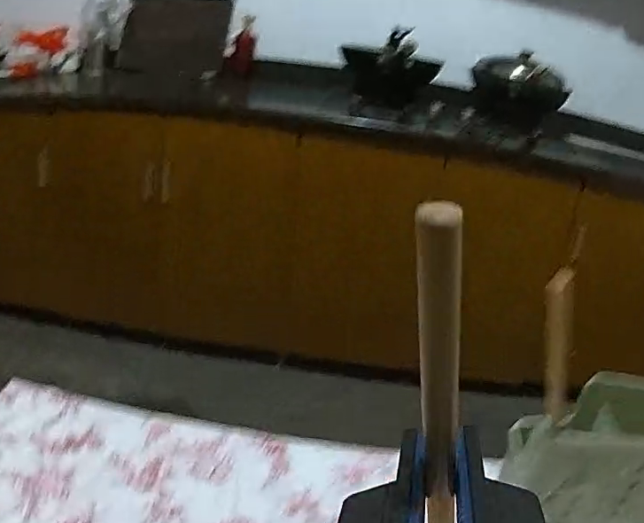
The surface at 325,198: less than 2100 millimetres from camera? yes
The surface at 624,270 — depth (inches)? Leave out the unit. 55.3
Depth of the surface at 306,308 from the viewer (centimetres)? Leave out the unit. 156.9
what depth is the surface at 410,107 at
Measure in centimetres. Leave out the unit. 155.6
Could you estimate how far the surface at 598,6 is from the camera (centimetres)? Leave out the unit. 164.9
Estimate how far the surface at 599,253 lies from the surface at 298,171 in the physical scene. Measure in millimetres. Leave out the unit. 866
